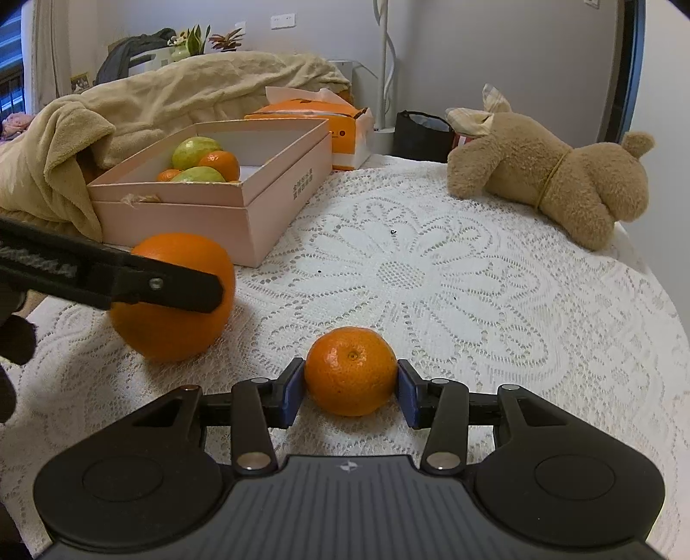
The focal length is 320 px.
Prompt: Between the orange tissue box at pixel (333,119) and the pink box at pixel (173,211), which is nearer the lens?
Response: the pink box

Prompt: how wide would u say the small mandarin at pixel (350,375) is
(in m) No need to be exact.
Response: 0.04 m

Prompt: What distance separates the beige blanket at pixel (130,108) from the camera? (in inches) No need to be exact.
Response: 11 in

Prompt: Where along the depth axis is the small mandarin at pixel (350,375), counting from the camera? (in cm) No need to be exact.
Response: 12 cm

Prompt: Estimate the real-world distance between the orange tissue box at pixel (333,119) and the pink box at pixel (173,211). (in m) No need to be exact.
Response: 0.21 m

